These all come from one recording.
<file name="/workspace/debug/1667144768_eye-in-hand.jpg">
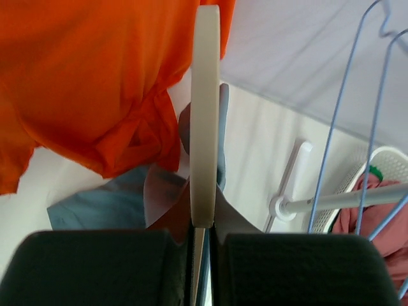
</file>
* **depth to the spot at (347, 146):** 0.678 m
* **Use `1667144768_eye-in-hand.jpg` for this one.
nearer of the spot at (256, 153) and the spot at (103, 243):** The spot at (103, 243)
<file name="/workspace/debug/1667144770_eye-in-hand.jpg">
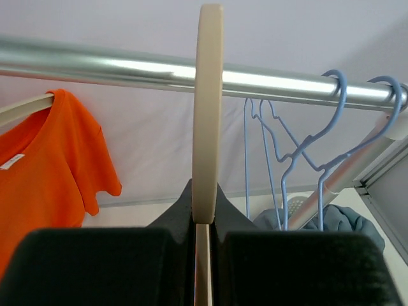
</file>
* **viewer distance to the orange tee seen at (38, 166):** 0.342 m
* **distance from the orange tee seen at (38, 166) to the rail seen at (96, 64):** 0.283 m
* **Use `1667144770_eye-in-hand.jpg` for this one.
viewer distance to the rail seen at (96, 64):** 0.128 m
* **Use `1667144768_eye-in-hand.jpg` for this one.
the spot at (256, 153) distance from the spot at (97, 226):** 0.393 m
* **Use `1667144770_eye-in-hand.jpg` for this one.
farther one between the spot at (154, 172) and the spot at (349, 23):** The spot at (154, 172)
